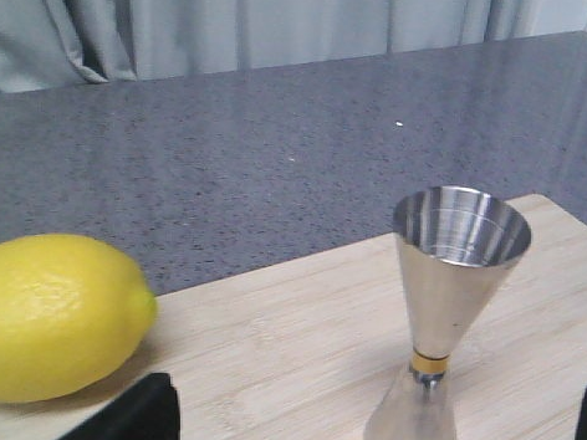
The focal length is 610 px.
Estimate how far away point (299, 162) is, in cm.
49.2
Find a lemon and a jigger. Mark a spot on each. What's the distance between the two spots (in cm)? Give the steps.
Lemon: pixel (69, 301), depth ~ 23.2 cm
Jigger: pixel (462, 239), depth ~ 22.1 cm
Difference in the image plane ~ 14.8 cm
Depth difference = 23.2 - 22.1 = 1.1 cm
Straight-line distance = sqrt(difference in the image plane**2 + depth difference**2) = sqrt(14.8**2 + 1.1**2) = 14.8 cm
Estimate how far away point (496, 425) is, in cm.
28.7
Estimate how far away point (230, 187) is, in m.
0.449
